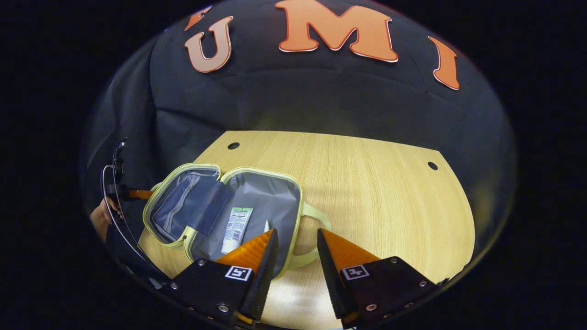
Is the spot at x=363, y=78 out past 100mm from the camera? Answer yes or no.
yes

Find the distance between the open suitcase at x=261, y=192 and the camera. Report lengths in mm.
359mm

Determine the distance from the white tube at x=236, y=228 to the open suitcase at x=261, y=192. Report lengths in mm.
118mm

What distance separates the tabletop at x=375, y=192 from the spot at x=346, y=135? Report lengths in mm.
317mm

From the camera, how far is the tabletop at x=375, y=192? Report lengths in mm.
367mm

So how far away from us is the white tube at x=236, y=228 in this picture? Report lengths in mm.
277mm

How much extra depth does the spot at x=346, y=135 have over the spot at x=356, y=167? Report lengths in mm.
131mm

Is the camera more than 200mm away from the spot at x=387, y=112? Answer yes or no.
yes

